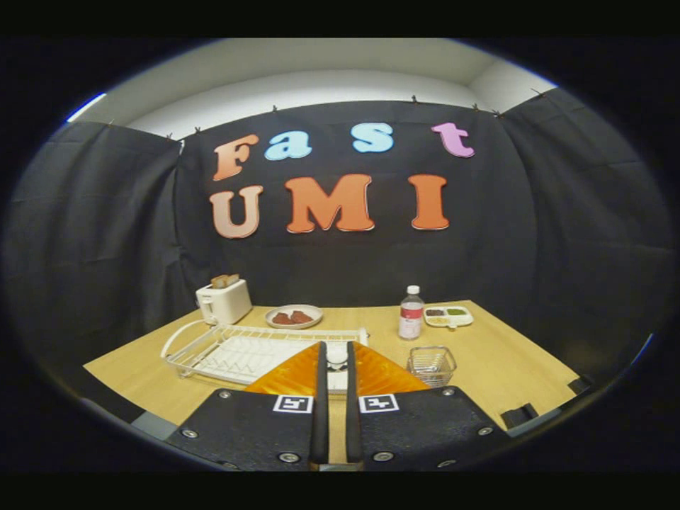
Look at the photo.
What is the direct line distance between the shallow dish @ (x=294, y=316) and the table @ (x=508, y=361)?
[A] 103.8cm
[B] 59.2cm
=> B
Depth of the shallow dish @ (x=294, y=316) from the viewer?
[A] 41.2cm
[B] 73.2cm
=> B
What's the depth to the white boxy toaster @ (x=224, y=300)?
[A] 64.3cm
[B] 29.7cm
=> A
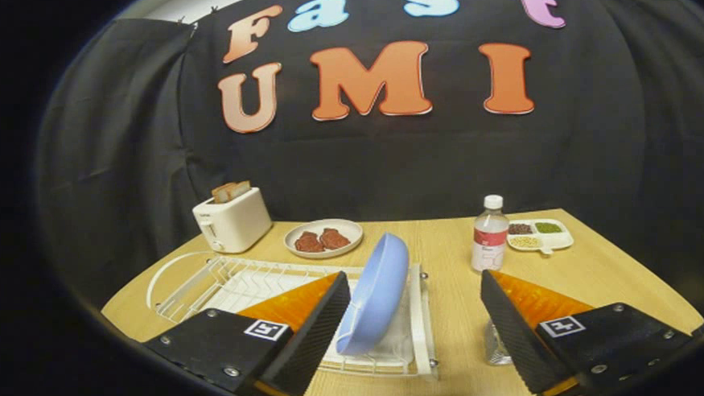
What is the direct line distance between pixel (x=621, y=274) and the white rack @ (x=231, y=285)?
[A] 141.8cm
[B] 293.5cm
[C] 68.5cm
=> C
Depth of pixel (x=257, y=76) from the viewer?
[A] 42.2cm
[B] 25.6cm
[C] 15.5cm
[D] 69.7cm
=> D
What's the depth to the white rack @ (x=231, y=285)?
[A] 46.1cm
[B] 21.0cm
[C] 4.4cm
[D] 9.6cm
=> A
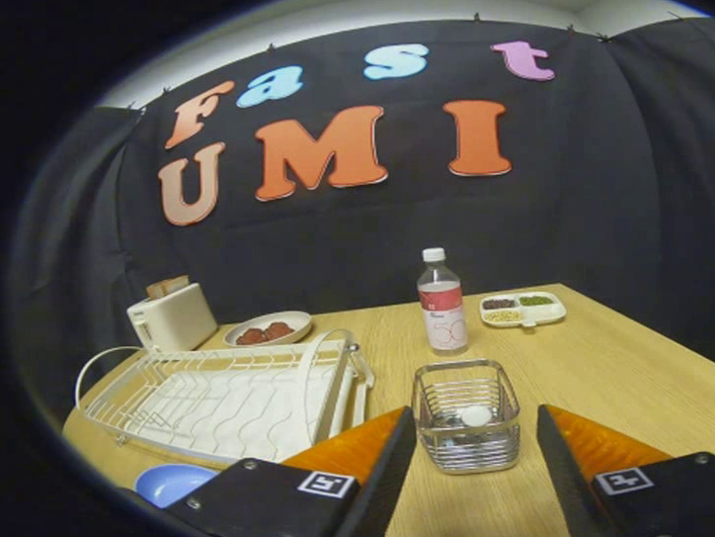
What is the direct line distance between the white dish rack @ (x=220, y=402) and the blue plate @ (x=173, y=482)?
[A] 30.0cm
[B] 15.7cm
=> B
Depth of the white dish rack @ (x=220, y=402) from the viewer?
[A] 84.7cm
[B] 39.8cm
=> B
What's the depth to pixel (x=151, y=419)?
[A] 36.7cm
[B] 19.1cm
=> A
